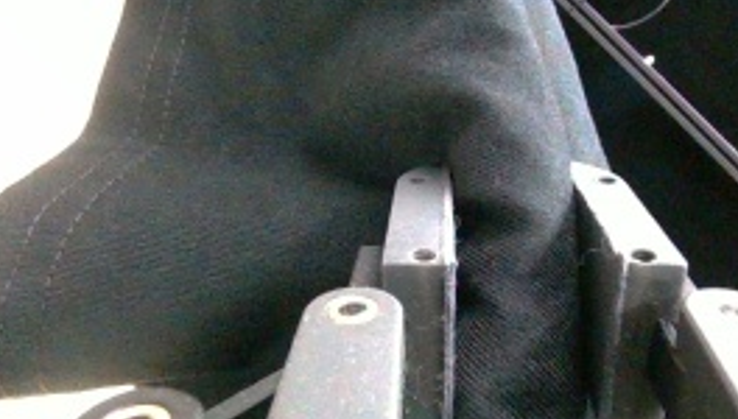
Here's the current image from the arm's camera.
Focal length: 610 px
What's the distance from my viewpoint to the black cloth seen at [322, 74]?
Answer:
about 12.0 cm
Could you work out the distance between the black cloth seen at [322, 74] and the spot at [26, 57]?
Answer:
about 38.0 cm
What's the camera's distance to the spot at [471, 370]?
Answer:
about 8.5 cm
how far away is the spot at [166, 46] from the camera in this shot
Answer:
about 14.3 cm
